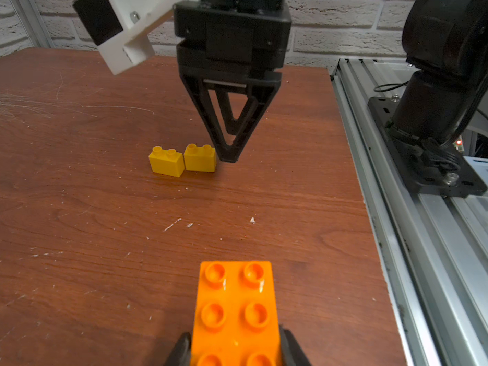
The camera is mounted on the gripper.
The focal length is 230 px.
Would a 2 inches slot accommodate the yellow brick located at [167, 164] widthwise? yes
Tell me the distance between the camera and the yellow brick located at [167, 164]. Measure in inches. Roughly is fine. 9 inches
